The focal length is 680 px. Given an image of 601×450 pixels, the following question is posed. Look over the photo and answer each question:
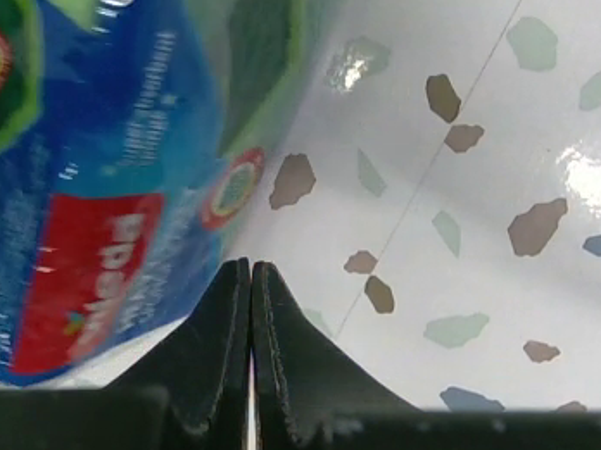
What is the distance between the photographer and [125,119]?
0.126 m

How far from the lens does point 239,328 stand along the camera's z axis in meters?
0.103

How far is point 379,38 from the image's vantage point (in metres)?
0.186

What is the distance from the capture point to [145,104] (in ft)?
0.413

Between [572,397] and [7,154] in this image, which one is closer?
[7,154]

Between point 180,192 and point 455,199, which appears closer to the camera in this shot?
point 180,192

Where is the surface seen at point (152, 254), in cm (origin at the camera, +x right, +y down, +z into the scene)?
(-3.5, 0.7, 16.0)

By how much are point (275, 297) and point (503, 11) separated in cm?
10.5

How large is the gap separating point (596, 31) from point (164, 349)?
0.138m

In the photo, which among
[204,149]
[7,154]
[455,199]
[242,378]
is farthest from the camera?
[455,199]

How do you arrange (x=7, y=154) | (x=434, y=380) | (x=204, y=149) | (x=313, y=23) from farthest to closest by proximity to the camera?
(x=434, y=380) → (x=313, y=23) → (x=204, y=149) → (x=7, y=154)

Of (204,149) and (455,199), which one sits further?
(455,199)

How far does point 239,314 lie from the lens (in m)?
0.110

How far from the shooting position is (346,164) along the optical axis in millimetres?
203

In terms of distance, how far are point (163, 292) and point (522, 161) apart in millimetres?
104

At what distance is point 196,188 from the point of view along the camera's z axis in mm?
159

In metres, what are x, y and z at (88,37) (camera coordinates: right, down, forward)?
(-0.037, -0.033, 0.115)

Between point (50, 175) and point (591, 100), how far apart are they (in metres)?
0.136

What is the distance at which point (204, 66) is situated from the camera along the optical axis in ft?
0.438

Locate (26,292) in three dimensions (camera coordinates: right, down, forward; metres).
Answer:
(-0.058, 0.014, 0.141)

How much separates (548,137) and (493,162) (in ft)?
0.052

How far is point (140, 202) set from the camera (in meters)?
0.142

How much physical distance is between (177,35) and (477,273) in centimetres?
12.5
